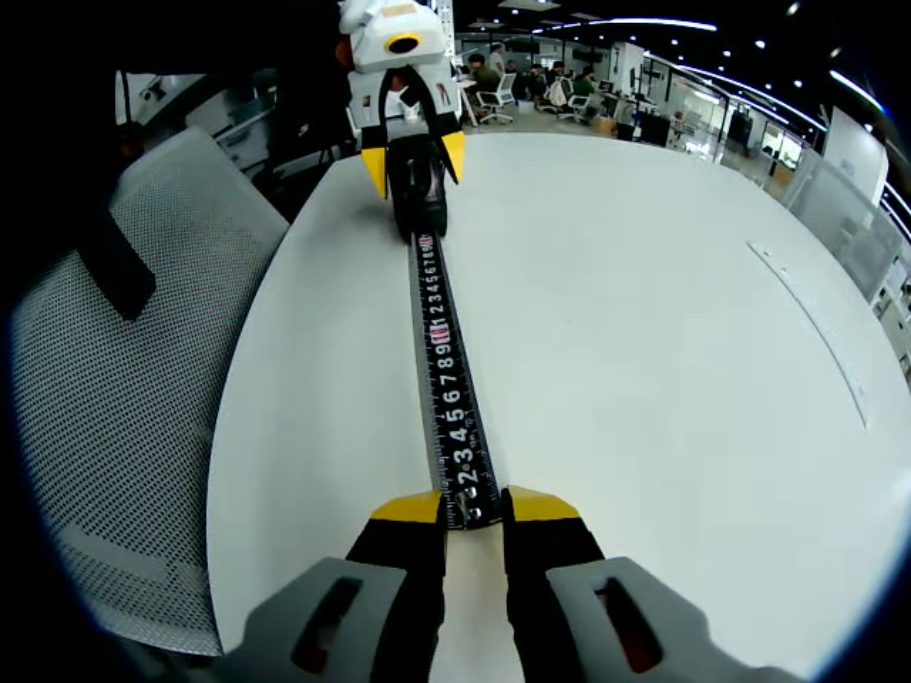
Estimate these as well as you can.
Width-wise, the tape measure comes in at 1.0 inches.
From the lens, the tape measure is about 5.1 inches away.
